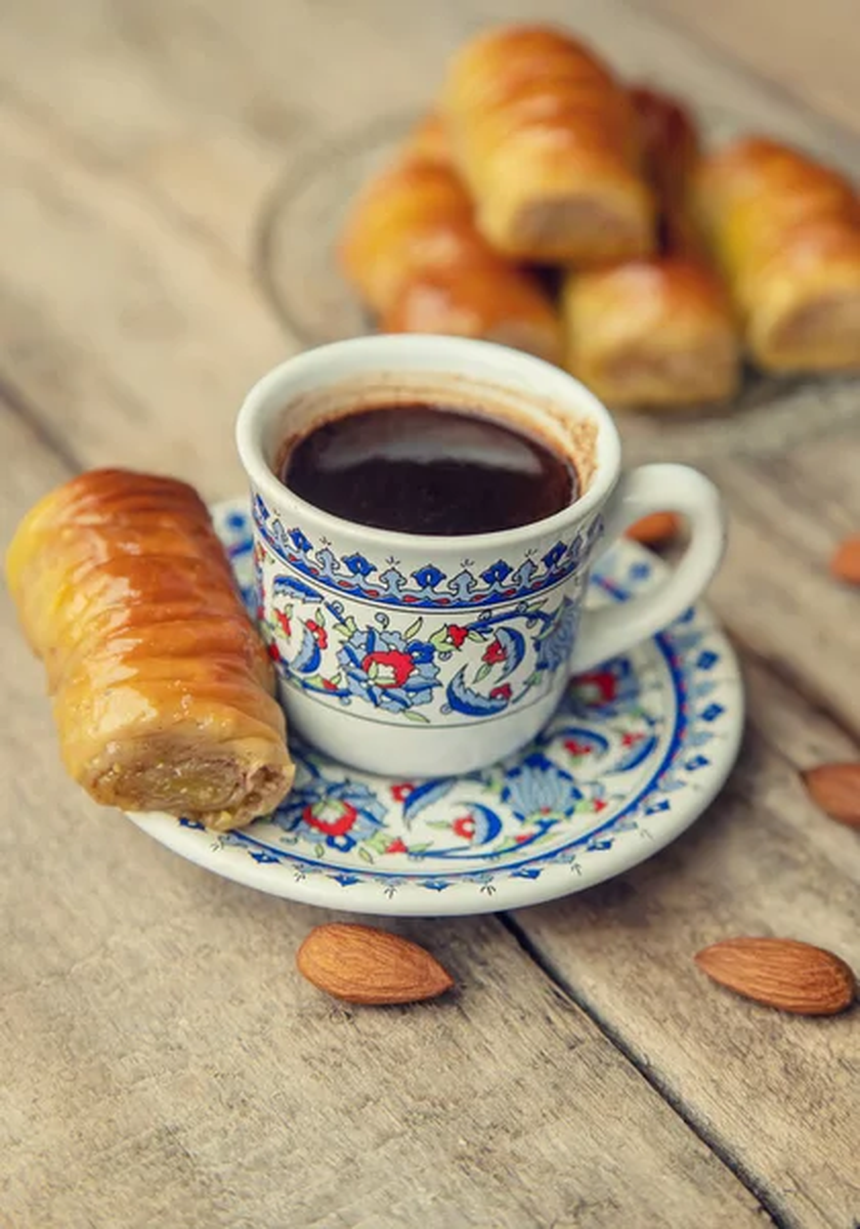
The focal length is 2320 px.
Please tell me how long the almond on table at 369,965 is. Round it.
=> 1 inch
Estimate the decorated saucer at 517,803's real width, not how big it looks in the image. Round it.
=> 4 inches
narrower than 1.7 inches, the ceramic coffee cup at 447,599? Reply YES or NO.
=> NO
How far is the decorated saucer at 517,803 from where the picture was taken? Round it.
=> 16 inches
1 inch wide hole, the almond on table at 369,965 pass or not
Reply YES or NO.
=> YES
